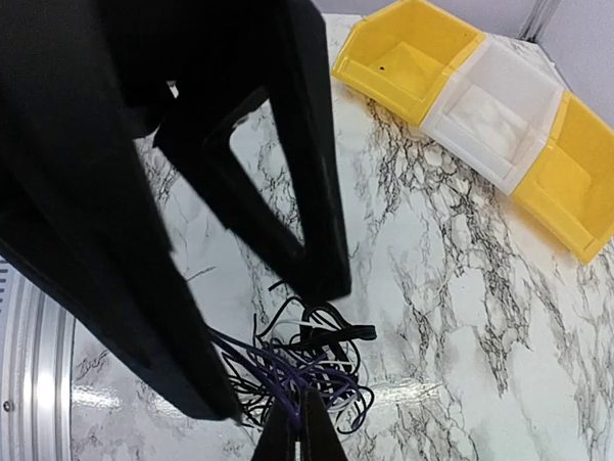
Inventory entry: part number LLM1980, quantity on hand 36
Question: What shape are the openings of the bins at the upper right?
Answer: Roughly rectangular

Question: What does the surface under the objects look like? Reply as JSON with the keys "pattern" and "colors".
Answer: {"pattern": "marble-like veining", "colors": ["white", "gray", "black"]}

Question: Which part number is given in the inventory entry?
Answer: LLM1980

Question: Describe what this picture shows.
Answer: A black gripper reaches over a marble-patterned surface with a tangle of dark, purple and white cords or bands at its tip, while a row of yellow and white bins sits at the upper right.

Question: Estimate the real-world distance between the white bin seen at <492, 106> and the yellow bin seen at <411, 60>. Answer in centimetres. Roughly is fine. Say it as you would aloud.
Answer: Thirteen centimetres.

